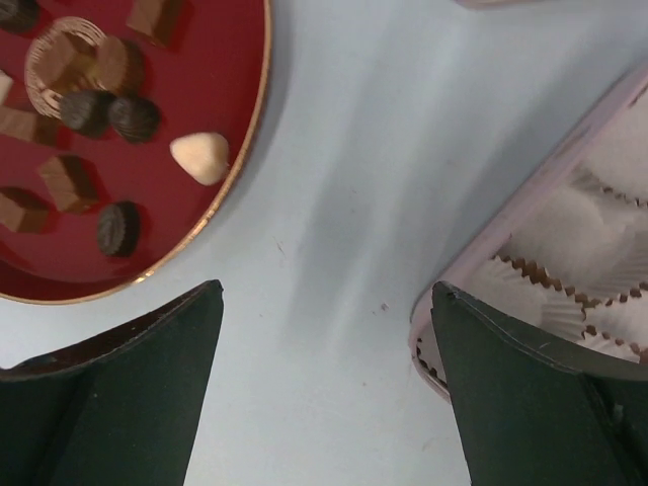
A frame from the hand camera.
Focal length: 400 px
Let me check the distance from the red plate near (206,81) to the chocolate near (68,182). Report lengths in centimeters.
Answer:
10.9 centimeters
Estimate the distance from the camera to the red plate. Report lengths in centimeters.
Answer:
24.2 centimeters
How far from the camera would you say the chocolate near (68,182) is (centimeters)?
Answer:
24.9 centimeters
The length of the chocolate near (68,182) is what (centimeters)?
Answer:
3.8 centimeters
